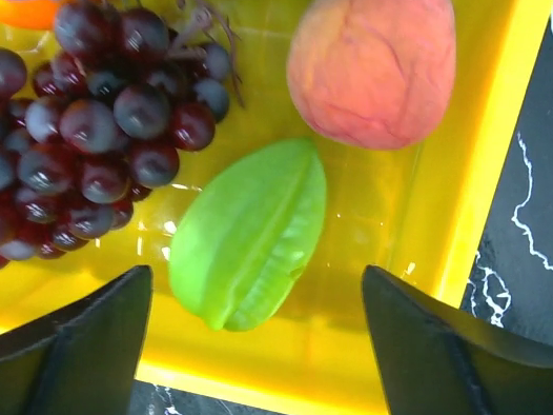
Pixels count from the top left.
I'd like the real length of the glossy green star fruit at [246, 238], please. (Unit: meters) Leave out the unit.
0.093
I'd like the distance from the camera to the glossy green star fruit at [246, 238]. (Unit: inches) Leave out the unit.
6.8
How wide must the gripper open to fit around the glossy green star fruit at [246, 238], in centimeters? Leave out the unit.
5.5
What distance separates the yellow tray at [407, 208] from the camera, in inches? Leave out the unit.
8.0
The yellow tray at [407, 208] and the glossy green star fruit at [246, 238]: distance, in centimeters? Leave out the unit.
8.5
